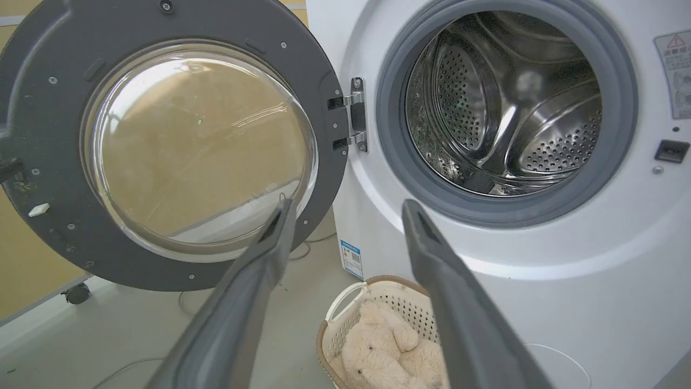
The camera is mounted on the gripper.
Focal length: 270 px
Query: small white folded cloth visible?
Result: no
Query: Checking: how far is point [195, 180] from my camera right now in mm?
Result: about 365 millimeters
